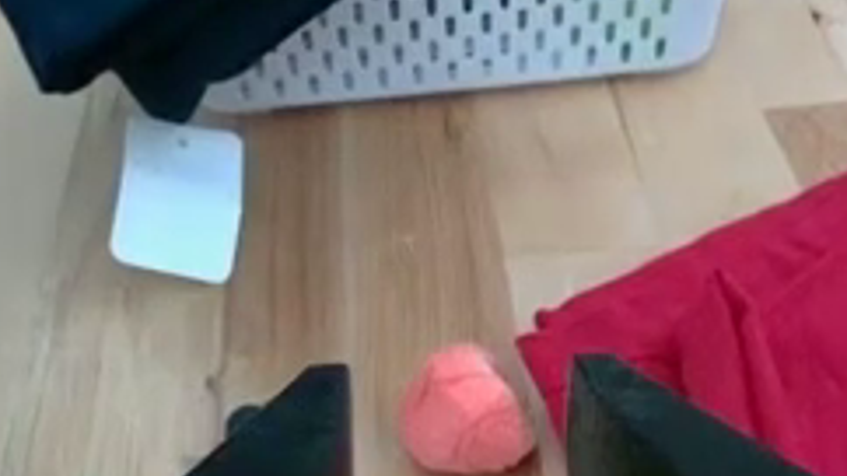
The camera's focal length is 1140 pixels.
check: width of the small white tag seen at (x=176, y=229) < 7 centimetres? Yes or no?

yes

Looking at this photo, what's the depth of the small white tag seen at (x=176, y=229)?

32.2 centimetres

